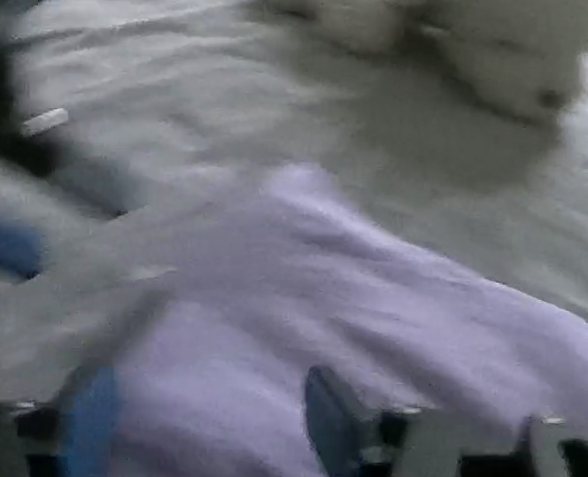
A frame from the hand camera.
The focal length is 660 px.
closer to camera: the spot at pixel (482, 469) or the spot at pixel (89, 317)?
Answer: The spot at pixel (482, 469).
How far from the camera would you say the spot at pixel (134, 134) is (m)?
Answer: 0.326 metres.
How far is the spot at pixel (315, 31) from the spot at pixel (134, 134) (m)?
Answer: 0.209 metres.
